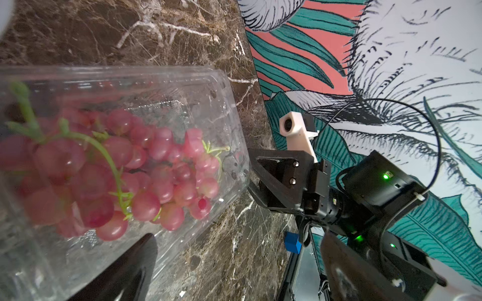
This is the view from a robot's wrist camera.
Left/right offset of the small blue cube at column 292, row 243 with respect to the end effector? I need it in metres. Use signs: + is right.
0.133
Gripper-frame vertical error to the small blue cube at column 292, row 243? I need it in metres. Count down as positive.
0.293
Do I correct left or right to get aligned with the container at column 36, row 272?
left
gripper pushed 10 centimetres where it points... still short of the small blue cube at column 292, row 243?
Yes.
